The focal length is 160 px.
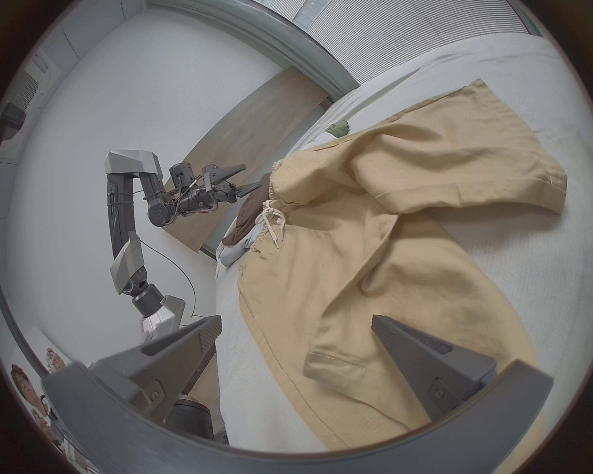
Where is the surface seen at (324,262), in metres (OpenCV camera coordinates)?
(0.032, 0.028, 0.176)

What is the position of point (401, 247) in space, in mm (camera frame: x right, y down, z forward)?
(73, 7, 98)

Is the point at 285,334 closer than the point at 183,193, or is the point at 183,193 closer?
the point at 285,334

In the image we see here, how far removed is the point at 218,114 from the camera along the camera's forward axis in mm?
816

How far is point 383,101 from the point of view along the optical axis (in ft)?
1.014

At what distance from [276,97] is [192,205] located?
3.497ft

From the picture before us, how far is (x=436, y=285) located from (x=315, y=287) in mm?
112

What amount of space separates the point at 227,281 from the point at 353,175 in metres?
0.413

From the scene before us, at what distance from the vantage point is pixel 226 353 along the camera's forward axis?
0.213 meters

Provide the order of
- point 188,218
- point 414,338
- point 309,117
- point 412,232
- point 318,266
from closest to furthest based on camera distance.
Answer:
point 414,338
point 412,232
point 318,266
point 188,218
point 309,117

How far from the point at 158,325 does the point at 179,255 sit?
2.279 ft

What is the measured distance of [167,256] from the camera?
2.715 ft

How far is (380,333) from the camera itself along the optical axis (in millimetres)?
76

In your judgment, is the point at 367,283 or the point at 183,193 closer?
the point at 367,283

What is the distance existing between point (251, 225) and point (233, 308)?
0.220m

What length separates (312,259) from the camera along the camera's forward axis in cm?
19.5

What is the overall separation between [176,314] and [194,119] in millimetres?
1086

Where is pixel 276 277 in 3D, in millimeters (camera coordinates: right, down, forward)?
(-28, 59, 229)

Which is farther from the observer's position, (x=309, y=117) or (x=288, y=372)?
(x=309, y=117)

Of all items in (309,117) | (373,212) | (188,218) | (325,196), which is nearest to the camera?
(373,212)

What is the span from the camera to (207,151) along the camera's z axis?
799 millimetres

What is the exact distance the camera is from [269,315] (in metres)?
0.186

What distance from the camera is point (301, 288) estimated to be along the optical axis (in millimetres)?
178
